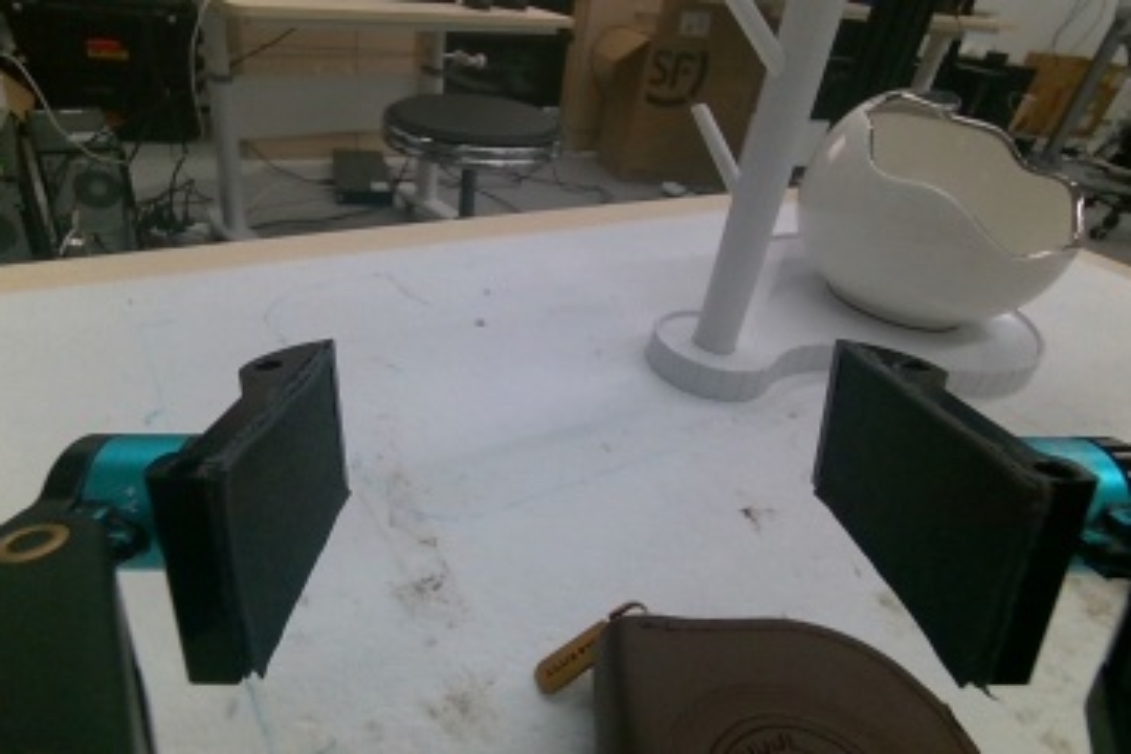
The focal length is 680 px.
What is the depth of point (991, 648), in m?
0.07
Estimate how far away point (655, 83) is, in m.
2.41
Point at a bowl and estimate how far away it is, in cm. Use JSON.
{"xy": [944, 215], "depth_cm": 30.4}
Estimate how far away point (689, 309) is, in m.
0.38
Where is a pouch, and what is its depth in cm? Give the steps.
Pixel: (774, 692)
Endpoints: (595, 683), (918, 683)
Span in pixels = 918 − 595 = 323 px
Actual span ≈ 7.8 cm
Depth = focal length × actual span ÷ span in pixels = 680 × 7.8 ÷ 323 = 16.4 cm
